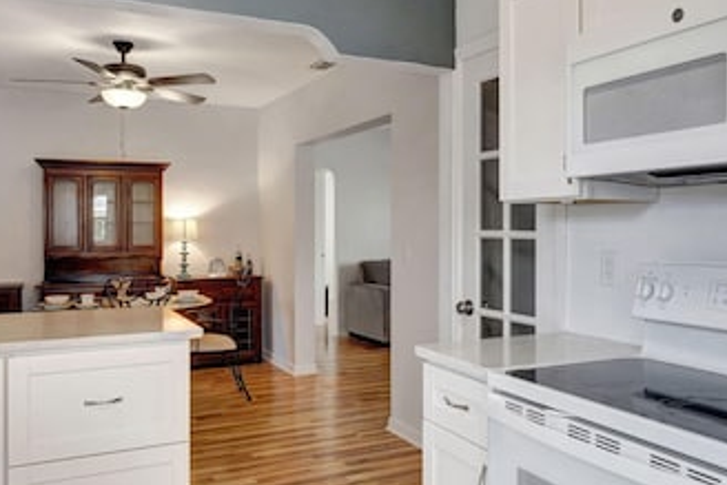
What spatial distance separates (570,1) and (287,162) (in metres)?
4.33

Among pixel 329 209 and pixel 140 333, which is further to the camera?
pixel 329 209

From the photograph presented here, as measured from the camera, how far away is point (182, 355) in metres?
2.63

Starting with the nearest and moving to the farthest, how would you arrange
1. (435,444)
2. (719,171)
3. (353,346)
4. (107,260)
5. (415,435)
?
(719,171), (435,444), (415,435), (107,260), (353,346)

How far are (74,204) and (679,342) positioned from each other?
535 cm

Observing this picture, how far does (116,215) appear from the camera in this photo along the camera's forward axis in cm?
610

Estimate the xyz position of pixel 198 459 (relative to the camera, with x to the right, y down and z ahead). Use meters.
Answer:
(-0.92, 1.20, 3.80)

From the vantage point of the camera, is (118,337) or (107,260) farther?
(107,260)

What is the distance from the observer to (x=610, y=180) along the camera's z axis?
6.66 feet

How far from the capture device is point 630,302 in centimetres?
226

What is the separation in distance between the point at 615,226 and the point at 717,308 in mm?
566

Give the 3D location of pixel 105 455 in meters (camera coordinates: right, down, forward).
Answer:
(-0.95, 0.78, 2.52)

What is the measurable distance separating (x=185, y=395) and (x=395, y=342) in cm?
186

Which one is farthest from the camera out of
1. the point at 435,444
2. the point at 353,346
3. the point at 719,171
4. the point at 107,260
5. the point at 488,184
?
the point at 353,346

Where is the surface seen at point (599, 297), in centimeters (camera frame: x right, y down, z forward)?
(83, 19, 239)

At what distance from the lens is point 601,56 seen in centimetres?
182

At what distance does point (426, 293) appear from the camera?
12.8ft

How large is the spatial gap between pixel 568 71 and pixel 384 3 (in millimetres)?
1415

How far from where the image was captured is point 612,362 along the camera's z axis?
6.60ft

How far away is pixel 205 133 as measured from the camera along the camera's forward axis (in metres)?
6.63

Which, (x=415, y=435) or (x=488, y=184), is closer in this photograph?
(x=488, y=184)

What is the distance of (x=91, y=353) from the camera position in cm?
247

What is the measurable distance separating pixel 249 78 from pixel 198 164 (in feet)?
4.56
